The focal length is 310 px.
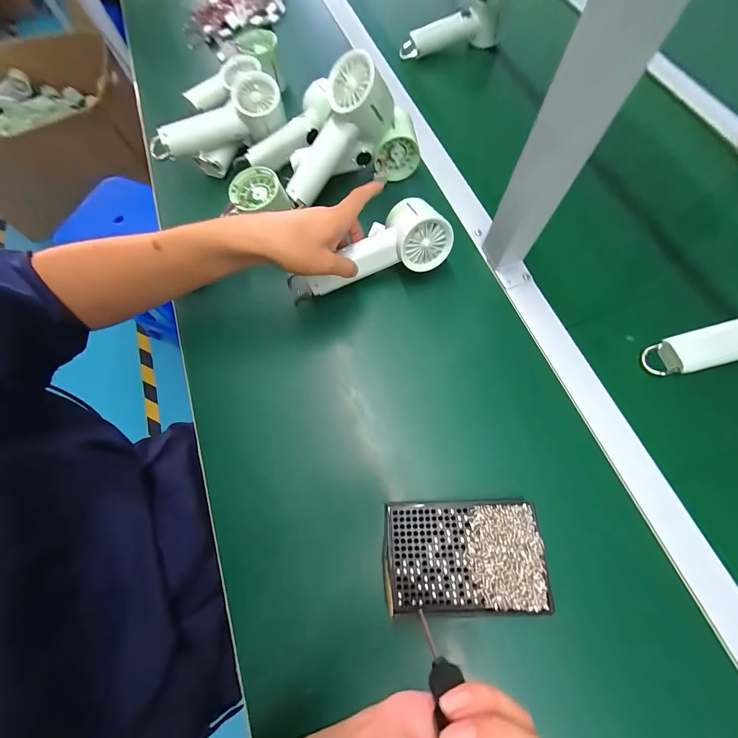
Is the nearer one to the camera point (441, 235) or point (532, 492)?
point (441, 235)

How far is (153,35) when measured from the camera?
0.740 meters

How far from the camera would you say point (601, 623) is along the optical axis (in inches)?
15.28

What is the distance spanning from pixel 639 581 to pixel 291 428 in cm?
50.1

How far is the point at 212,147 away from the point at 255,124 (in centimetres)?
8.7

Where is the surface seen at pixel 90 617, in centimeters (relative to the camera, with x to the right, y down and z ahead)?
(-23.2, 20.8, 26.2)

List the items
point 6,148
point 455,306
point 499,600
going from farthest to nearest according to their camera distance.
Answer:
point 6,148
point 455,306
point 499,600

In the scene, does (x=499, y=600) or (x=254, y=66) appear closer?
(x=499, y=600)

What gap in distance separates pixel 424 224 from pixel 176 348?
1112 mm

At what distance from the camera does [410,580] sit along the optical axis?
28.1 centimetres

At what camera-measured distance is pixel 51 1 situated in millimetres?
1369

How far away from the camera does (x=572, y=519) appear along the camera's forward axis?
17.77 inches

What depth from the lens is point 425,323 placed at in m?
0.443

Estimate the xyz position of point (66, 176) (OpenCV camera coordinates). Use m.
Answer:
(-0.993, -0.633, 1.030)

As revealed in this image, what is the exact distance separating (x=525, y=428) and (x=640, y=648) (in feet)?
0.895

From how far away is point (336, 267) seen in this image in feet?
1.077

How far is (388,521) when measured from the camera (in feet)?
0.974

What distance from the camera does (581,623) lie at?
398mm

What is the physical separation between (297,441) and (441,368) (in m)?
0.257

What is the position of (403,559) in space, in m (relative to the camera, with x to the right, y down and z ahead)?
(0.032, 0.174, 0.286)

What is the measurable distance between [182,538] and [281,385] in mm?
227

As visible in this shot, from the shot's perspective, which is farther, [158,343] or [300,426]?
[158,343]

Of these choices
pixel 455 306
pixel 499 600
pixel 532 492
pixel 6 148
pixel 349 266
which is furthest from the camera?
pixel 6 148
